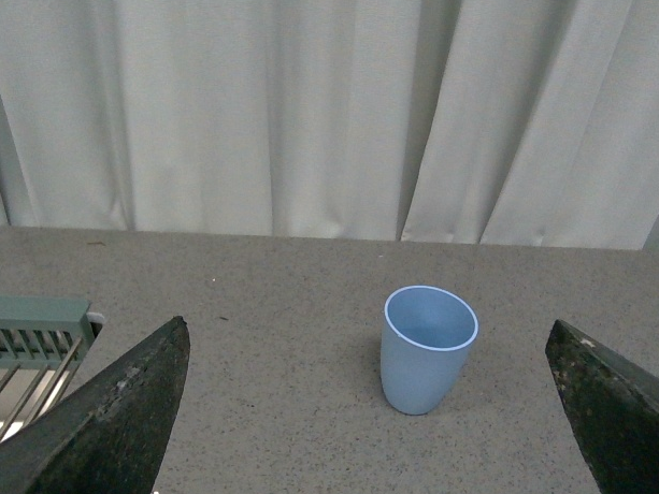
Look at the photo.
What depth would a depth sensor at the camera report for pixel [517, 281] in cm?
I'd say 59.9 centimeters.
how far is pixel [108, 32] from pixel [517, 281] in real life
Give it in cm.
Approximately 61.3 centimeters.
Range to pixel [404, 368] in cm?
That's 35.7 centimeters.
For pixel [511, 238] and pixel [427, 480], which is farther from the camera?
Farther: pixel [511, 238]
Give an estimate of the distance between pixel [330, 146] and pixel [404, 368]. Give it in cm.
roughly 33.3 centimeters
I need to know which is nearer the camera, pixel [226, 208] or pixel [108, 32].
Pixel [108, 32] is closest.
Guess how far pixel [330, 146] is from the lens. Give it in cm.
Roughly 58.2 centimeters from the viewpoint.
